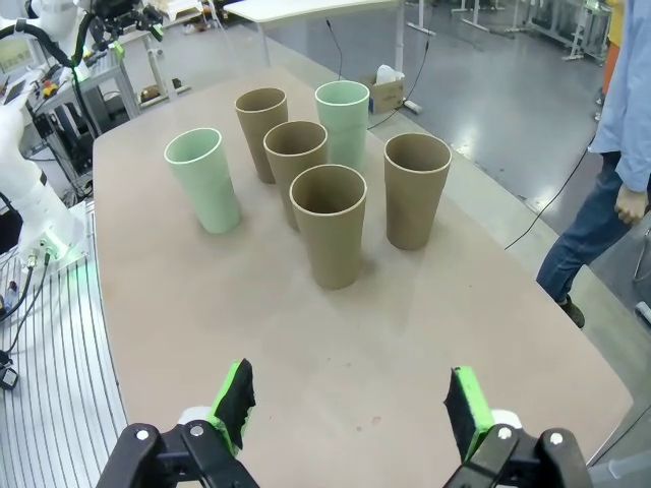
Guess how far the spot at pixel (182, 373) is from the lens. Answer in centimetres.
Answer: 44.1 cm
Can you tell me which is farther away, the spot at pixel (392, 54) or the spot at pixel (619, 422)?
Answer: The spot at pixel (392, 54)
Check whether the distance from the camera to the spot at pixel (43, 121) is below 300 cm.
Answer: Yes
Range to the spot at pixel (53, 436), in centimetres?
Answer: 48.6 cm
The spot at pixel (369, 23) — depth, in centimetres?
Answer: 367.6 cm
Guess how far the spot at pixel (456, 320) is from the lens. Answer in centimetres.
Answer: 46.0 cm
